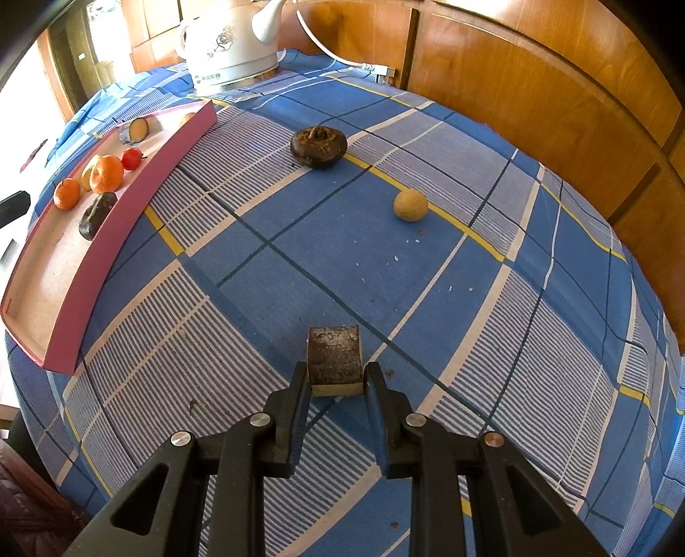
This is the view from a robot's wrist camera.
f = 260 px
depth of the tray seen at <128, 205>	14.7 cm.
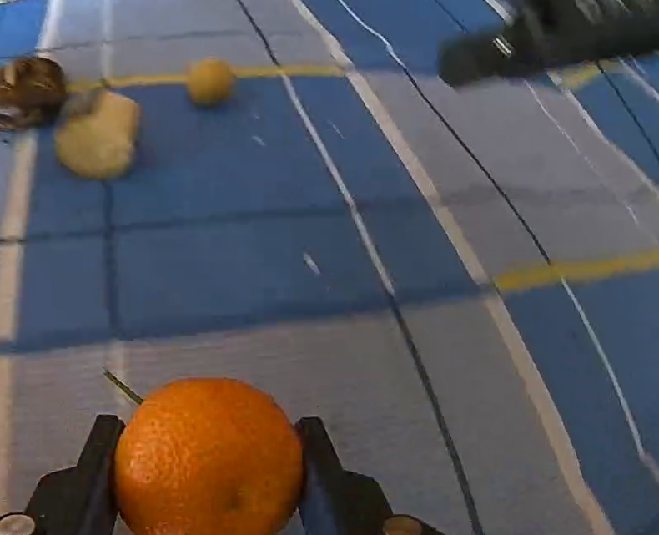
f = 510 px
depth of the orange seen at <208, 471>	8.5 cm.
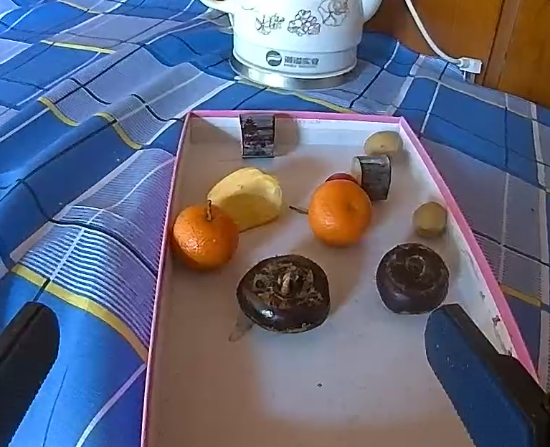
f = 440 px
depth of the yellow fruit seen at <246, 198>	28.9 cm.
